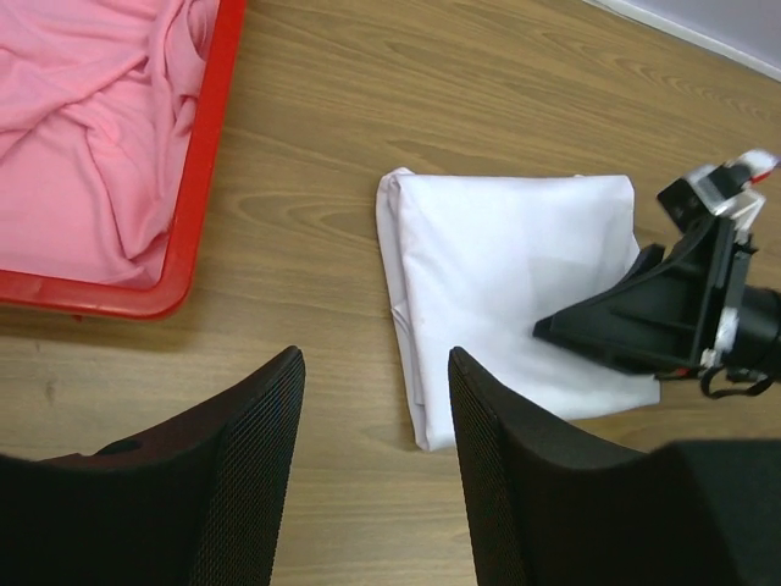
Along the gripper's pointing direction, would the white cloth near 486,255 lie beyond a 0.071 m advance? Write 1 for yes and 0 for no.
1
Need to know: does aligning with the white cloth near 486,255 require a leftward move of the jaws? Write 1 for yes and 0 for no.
0
